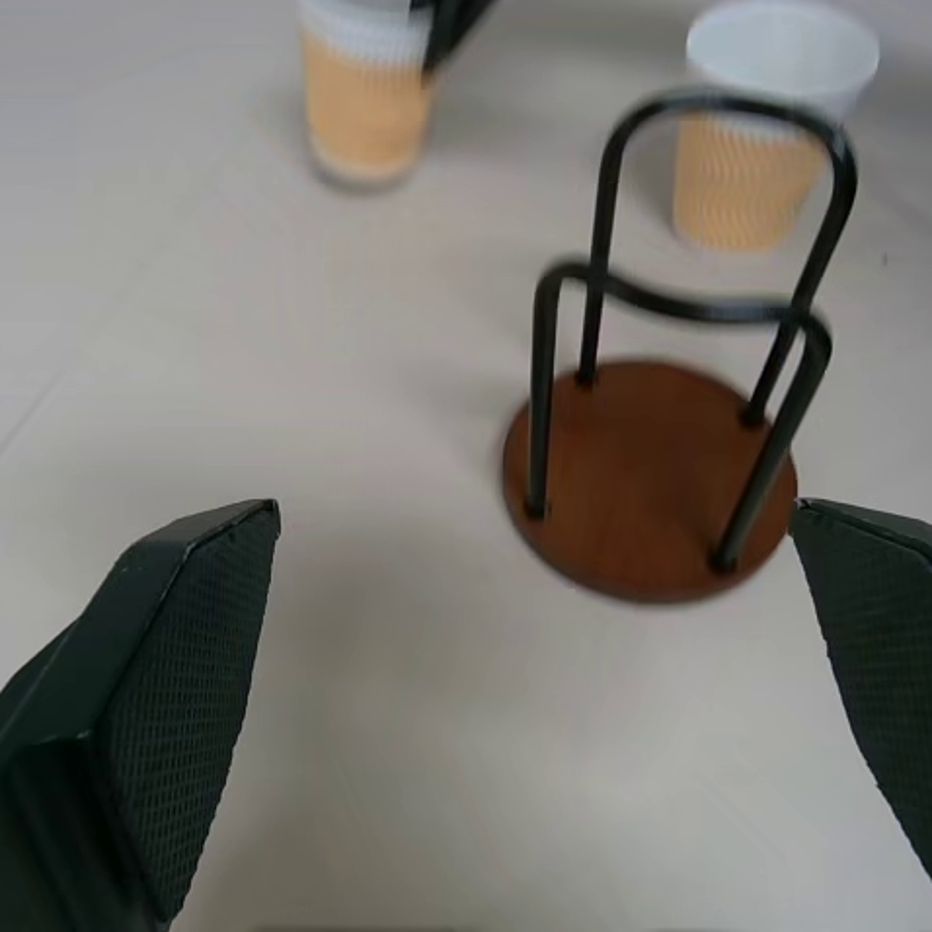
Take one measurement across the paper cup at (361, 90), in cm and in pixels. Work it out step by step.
Real span ≈ 5.5 cm
Edges: (307, 90), (429, 90)
Span in pixels = 429 - 307 = 122 px
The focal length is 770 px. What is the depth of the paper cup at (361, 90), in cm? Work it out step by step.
Depth = focal length · real span / span in pixels = 770 · 5.5 / 122 = 34.7 cm
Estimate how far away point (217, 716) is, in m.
0.080
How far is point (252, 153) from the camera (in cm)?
41.3
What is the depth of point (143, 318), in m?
0.347
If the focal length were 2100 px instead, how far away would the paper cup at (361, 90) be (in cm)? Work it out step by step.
Depth = focal length · real span / span in pixels = 2100 · 5.5 / 122 = 94.7 cm
